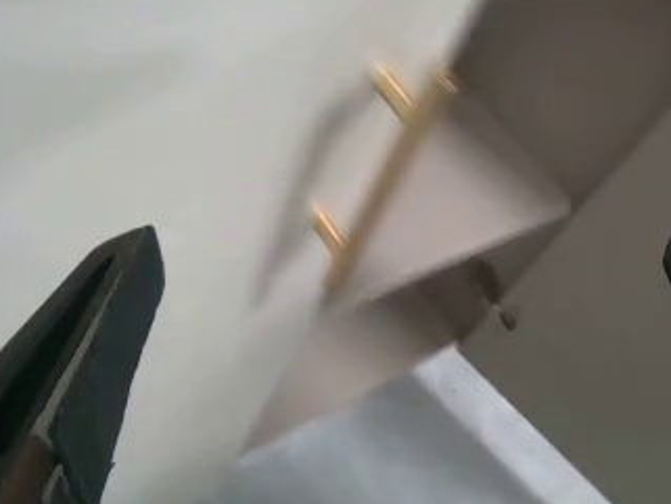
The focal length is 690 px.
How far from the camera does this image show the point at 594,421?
2.597ft

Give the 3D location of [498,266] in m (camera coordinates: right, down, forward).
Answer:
(0.201, 0.019, 0.835)

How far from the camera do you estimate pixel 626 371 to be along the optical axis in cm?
73.1

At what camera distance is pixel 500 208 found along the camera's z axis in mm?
674

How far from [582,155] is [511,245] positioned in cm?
14.5

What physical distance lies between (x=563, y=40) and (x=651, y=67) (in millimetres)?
97

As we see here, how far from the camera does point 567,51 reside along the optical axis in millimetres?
683

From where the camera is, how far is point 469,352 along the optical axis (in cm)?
91.5

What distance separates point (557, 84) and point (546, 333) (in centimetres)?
28.8

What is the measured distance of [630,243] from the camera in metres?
0.681

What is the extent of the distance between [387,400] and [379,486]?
0.128 metres

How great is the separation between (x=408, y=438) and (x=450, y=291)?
0.219 metres

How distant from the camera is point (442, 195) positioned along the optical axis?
2.158ft

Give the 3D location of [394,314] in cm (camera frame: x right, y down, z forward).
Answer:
(7.5, 8.2, 87.6)

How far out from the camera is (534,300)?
0.800 meters

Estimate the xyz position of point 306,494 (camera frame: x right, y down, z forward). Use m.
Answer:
(-0.038, 0.307, 0.849)

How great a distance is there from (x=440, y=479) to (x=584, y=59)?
57.8 cm

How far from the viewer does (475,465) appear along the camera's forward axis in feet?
3.156
